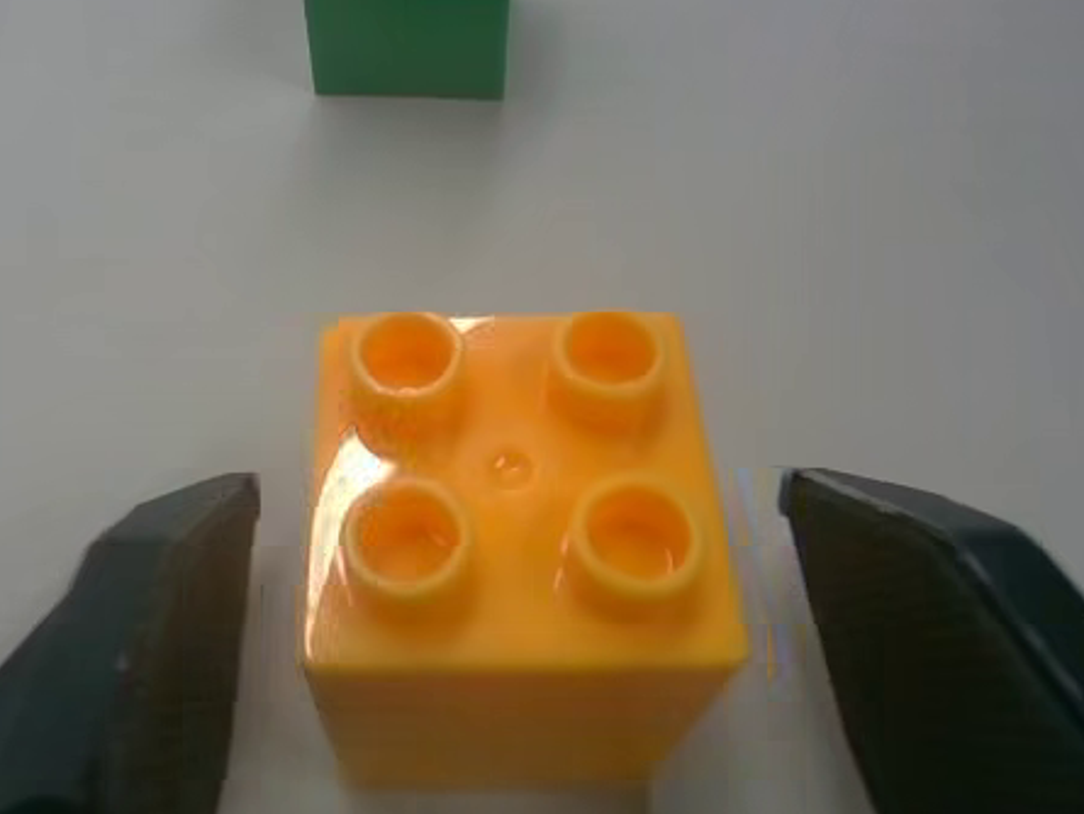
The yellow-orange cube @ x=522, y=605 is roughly 33 millimeters across.
